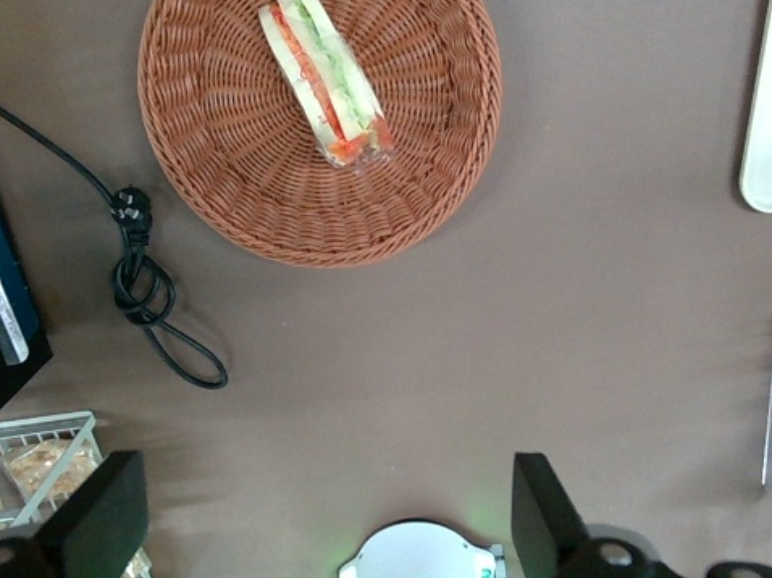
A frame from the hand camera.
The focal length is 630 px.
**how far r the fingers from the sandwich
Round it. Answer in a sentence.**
Right now, the sandwich is 0.34 meters from the gripper tips.

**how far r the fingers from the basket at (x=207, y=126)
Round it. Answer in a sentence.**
Right now, the basket is 0.45 meters from the gripper tips.

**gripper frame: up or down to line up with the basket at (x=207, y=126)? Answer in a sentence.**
For pointing at the basket at (x=207, y=126), the required vertical shift in the gripper frame is up.

